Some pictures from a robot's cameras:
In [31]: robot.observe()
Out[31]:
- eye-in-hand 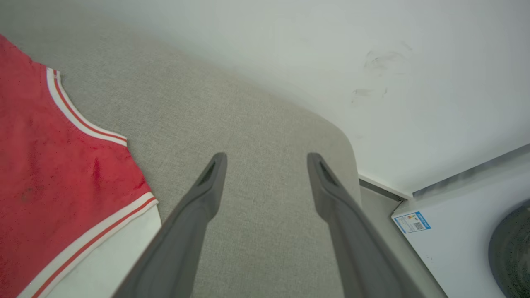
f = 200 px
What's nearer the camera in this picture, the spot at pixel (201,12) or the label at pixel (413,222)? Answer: the spot at pixel (201,12)
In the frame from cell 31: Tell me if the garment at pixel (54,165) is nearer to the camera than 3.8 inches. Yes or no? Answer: no
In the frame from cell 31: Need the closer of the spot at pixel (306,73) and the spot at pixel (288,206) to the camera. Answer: the spot at pixel (288,206)
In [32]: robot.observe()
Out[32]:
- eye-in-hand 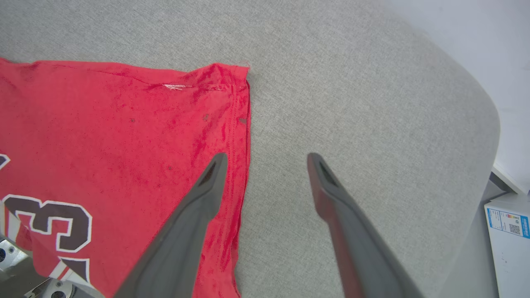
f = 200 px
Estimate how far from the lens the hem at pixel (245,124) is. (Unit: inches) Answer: around 8.4 inches
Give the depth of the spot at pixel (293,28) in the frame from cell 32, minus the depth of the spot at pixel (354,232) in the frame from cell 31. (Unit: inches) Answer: 6.6 inches
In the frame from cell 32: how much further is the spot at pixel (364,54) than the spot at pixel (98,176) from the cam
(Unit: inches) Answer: around 2.4 inches
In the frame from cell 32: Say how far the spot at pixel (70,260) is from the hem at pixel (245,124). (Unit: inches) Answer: around 8.3 inches
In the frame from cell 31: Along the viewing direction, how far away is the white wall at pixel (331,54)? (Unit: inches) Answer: around 19.7 inches
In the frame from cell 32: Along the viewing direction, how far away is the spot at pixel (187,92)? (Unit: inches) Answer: around 8.1 inches
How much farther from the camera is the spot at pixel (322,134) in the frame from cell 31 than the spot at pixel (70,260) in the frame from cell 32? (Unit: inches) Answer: 9.8 inches
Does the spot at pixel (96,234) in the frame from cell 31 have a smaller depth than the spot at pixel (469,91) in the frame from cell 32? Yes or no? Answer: yes
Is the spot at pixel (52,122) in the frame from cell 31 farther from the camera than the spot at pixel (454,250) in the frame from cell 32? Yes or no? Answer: no
